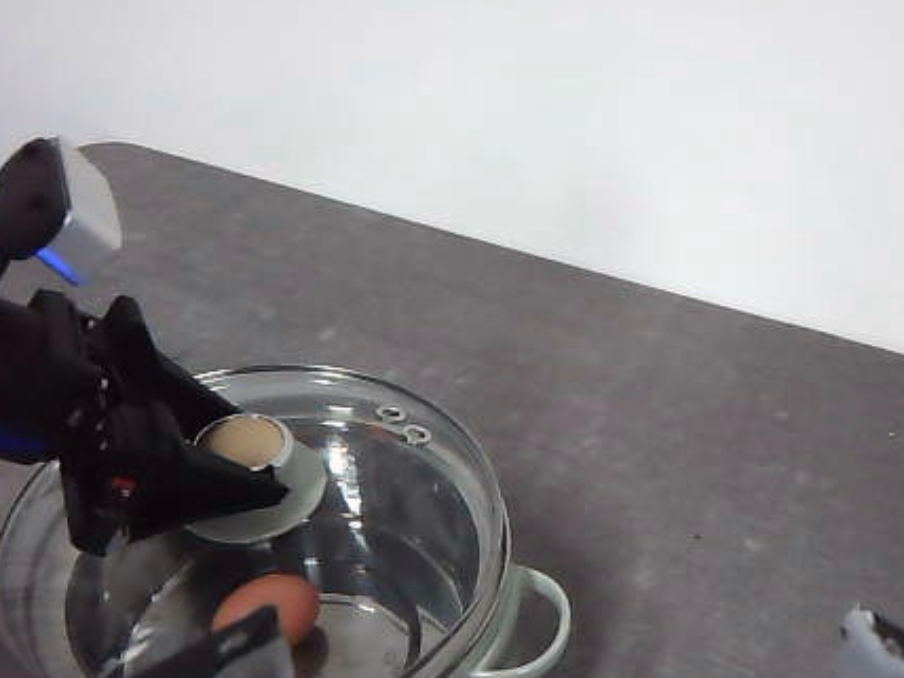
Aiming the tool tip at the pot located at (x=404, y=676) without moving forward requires 74 millimetres to the left and 183 millimetres down.
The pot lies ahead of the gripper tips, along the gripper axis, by 252 millimetres.
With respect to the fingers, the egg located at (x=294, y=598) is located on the left.
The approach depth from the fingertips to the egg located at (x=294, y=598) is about 347 millimetres.
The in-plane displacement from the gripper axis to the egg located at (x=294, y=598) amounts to 150 millimetres to the left and 197 millimetres down.
